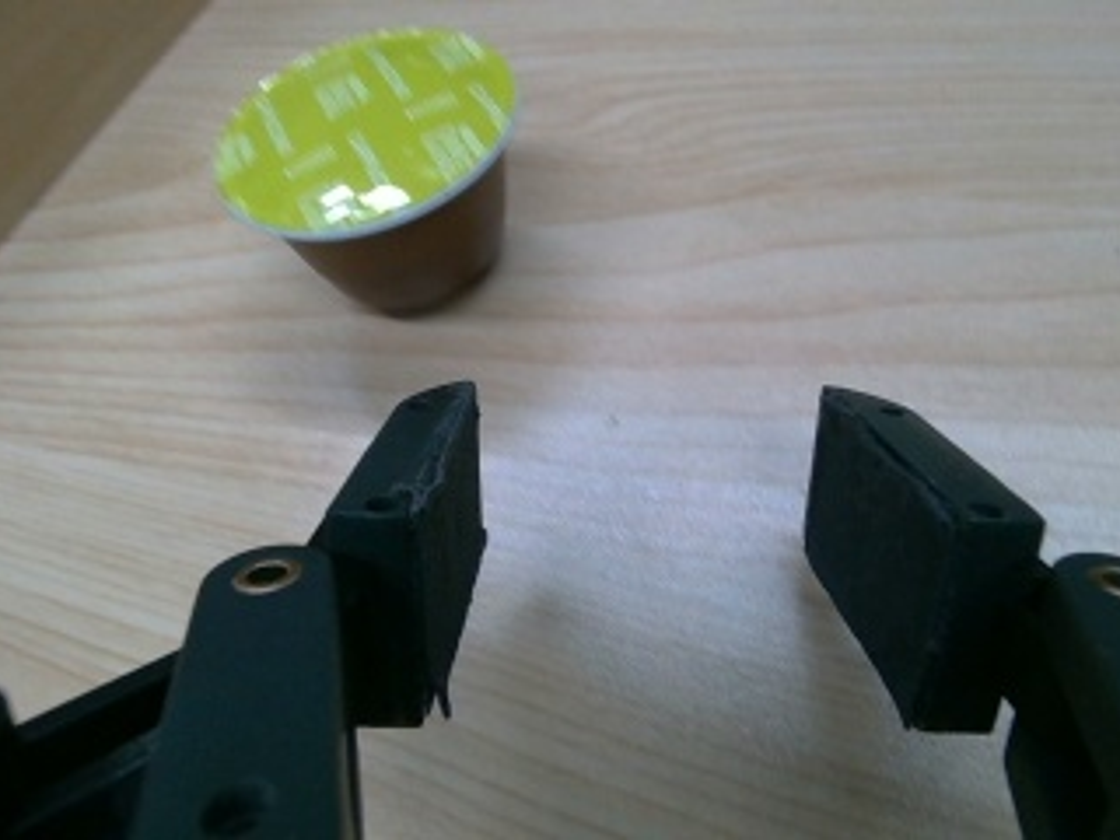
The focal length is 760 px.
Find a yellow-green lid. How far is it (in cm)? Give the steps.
Position in the image: (369, 131)
Endpoints: (218, 184), (514, 85)
Span in pixels = √((514 − 218)² + (184 − 85)²) = 312 px
Actual span ≈ 5.2 cm
Depth = focal length × actual span / span in pixels = 760 × 5.2 / 312 = 12.7 cm
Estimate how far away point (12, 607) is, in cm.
13.1
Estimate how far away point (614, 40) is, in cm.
19.0
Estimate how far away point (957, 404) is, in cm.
12.5
